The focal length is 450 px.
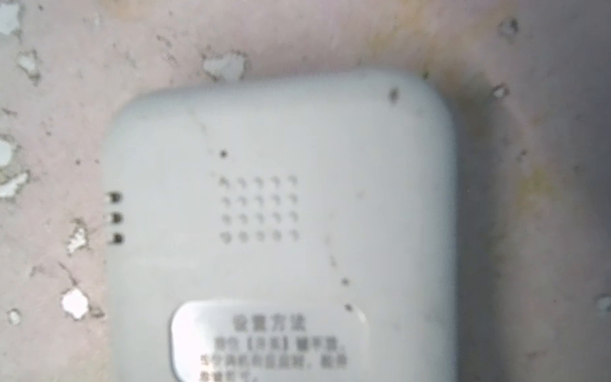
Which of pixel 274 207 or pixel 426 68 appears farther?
pixel 426 68

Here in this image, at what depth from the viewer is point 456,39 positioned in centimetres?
9.4

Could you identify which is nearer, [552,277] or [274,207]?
[274,207]

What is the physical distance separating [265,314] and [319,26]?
2.20 inches

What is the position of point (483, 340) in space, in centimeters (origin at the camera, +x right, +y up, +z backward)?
(3.6, -2.9, -9.1)

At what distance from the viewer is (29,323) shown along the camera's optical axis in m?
0.10

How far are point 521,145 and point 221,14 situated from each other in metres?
0.06

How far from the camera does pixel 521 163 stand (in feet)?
0.30

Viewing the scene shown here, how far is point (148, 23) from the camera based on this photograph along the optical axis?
96 mm

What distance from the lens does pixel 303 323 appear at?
65 mm

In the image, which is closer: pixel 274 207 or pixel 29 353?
pixel 274 207

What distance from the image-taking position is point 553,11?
0.09 m

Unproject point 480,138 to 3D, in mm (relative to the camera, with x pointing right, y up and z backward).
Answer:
(33, 9, -93)

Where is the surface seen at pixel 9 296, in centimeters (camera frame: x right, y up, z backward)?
(-6.7, -2.2, -9.5)

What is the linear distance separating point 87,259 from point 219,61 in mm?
48

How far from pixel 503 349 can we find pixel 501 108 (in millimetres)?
44

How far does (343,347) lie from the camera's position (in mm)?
64

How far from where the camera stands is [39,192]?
0.10 metres

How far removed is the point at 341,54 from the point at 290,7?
0.53 inches

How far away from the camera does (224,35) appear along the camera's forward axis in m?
0.10

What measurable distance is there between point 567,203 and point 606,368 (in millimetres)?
32
